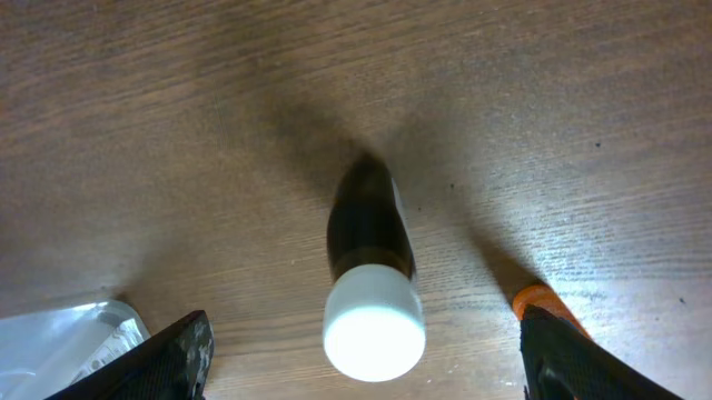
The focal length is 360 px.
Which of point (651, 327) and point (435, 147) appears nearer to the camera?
point (435, 147)

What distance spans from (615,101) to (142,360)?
0.736ft

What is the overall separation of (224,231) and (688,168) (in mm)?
263

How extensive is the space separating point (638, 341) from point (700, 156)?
4.86 inches

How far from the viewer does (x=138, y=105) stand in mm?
195

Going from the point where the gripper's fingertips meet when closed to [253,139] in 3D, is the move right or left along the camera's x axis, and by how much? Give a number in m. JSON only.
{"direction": "left", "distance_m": 0.055}

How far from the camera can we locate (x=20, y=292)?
0.790 feet

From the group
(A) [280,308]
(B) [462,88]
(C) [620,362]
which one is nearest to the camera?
(C) [620,362]

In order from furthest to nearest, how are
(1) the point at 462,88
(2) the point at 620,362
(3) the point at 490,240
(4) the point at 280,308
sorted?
(4) the point at 280,308 → (3) the point at 490,240 → (1) the point at 462,88 → (2) the point at 620,362

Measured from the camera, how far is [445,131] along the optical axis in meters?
0.192

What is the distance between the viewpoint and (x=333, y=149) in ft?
0.650

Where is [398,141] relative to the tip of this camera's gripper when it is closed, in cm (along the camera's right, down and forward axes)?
(2.5, -6.6, 10.0)

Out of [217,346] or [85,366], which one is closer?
[85,366]

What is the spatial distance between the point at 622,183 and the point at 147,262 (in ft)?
0.937

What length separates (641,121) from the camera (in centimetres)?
18.6

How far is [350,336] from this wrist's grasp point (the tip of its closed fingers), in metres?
0.007

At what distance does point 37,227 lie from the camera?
0.223m

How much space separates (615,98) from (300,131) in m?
0.164

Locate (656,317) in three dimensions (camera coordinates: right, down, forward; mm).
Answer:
(192, 75, 226)

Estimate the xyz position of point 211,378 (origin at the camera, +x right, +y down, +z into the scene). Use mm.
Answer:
(-102, 130, 260)

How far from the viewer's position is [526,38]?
0.575 ft

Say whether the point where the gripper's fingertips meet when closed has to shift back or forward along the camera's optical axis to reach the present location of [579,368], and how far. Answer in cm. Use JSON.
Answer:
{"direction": "back", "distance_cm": 2.4}

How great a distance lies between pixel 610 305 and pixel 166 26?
30.2 centimetres

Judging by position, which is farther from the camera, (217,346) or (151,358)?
(217,346)

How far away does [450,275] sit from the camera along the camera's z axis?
221 millimetres

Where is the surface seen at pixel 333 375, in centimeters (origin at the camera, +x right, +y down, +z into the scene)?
(-1.4, 12.4, 25.3)

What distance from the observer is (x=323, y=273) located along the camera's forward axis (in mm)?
225
